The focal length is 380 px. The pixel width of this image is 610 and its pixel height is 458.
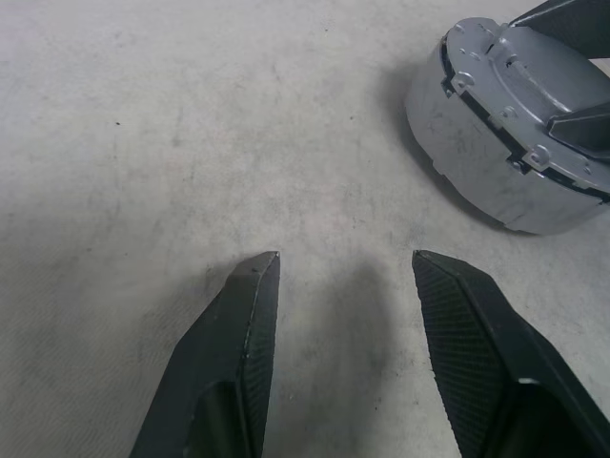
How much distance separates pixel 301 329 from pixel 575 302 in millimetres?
109

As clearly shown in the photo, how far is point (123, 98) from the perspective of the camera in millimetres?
125

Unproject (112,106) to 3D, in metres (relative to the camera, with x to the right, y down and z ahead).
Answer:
(-0.063, -0.041, 0.122)

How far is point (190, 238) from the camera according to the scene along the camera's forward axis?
107 mm

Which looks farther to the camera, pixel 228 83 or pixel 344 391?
pixel 228 83

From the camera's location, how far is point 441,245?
5.44 inches

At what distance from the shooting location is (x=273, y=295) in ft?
0.32

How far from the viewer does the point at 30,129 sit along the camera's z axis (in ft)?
0.36

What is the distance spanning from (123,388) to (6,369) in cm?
2.4

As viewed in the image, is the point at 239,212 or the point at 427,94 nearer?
the point at 239,212

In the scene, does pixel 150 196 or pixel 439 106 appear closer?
pixel 150 196

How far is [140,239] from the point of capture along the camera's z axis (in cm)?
10.2

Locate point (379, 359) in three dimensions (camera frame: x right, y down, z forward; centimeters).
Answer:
(2.1, 3.6, 10.2)

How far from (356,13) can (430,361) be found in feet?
0.58

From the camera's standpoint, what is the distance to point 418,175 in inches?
5.81

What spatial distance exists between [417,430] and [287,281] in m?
0.05

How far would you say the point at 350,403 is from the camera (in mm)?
94

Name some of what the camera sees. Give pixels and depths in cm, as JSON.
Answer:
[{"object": "housing", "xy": [497, 142], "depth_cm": 11.6}]
